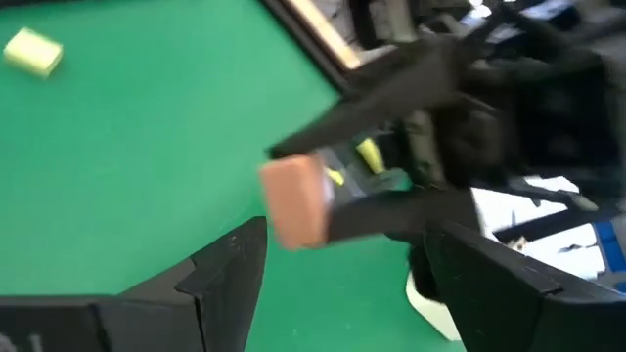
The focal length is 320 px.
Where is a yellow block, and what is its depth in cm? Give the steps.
Location: (33, 53)
Opposite edges: (25, 69), (40, 36)
Size in pixels = sqrt((40 - 25)^2 + (69 - 36)^2) = 36 px
Actual size ≈ 3.5 cm
Depth = focal length * actual size / size in pixels = 320 * 3.5 / 36 = 31.1 cm
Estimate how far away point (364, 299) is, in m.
0.421
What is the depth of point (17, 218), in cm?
24.0
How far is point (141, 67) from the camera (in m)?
0.367
